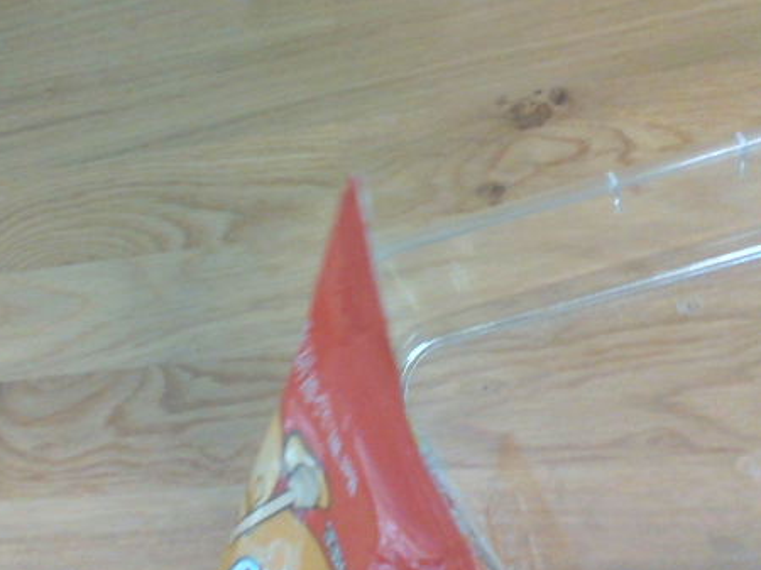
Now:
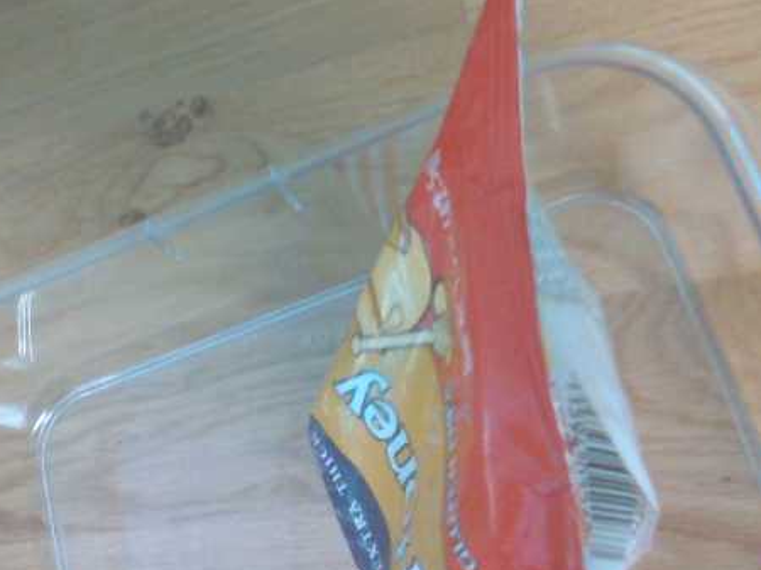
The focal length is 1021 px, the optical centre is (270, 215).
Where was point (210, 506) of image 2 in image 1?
[584, 448]
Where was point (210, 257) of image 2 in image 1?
[575, 229]
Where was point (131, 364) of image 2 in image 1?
[494, 318]
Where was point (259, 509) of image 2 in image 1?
[636, 454]
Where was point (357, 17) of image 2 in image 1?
[720, 31]
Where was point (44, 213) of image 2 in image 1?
[399, 180]
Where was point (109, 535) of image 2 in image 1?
[477, 469]
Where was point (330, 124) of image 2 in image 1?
[696, 120]
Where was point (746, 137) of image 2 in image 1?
out of view
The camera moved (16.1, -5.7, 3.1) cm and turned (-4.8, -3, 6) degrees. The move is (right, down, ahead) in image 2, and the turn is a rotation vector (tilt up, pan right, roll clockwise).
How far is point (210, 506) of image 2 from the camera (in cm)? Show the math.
Same point in image 1: (584, 448)
Lens distortion: small
Without the rotation = (584, 448) rotated by (4.8, 3, -6) degrees = (657, 326)
Parallax in x = 657 - 210 = 447 px
Pixels from centre = 657 - 270 = 387 px
Depth = (focal length * move right - pixels from centre * move ahead) / parallax = (1021 * 16.1 - 387 * 3.1) / 447 = (16438.1 - 1199.7) / 447 = 15238.4 / 447 = 34.1 cm
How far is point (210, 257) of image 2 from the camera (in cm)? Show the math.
Same point in image 1: (575, 229)
Lens distortion: small
Without the rotation = (575, 229) rotated by (4.8, 3, -6) degrees = (631, 107)
Parallax in x = 631 - 210 = 421 px
Pixels from centre = 631 - 270 = 361 px
Depth = (focal length * move right - pixels from centre * move ahead) / parallax = (1021 * 16.1 - 361 * 3.1) / 421 = (16438.1 - 1119.1) / 421 = 15319 / 421 = 36.4 cm
